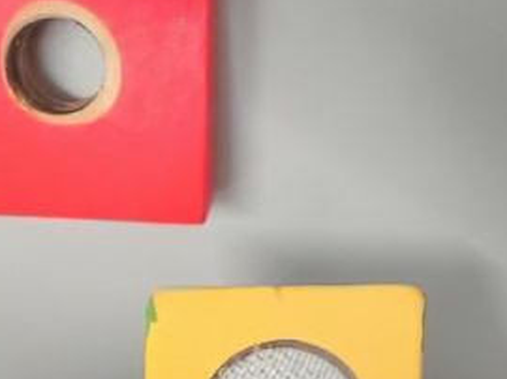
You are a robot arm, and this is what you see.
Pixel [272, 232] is 0 millimeters above the table.
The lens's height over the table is 114 millimeters.
